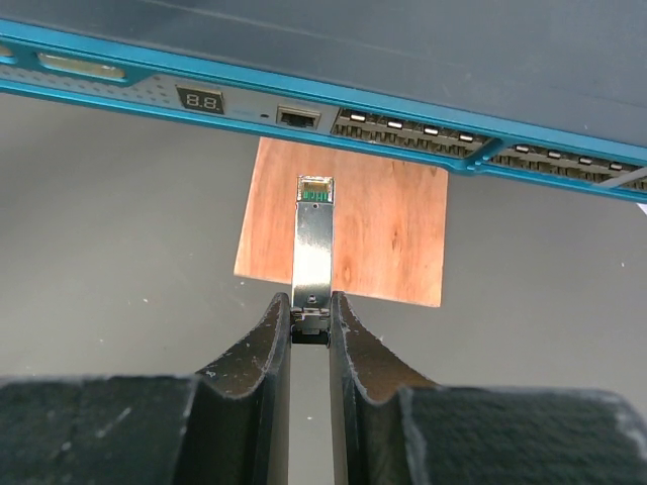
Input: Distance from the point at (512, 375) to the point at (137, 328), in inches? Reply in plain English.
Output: The 3D distance between the point at (137, 328) and the point at (512, 375) comes to 15.6 inches.
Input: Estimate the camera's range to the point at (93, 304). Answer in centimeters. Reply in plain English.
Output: The estimated depth of the point at (93, 304) from the camera is 36.9 centimeters.
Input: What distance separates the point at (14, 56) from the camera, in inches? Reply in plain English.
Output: The depth of the point at (14, 56) is 4.8 inches.
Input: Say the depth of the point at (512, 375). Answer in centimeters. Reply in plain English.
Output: The point at (512, 375) is at a depth of 43.6 centimeters.
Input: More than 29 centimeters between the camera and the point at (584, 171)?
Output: No.
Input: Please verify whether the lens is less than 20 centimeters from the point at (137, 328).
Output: No.
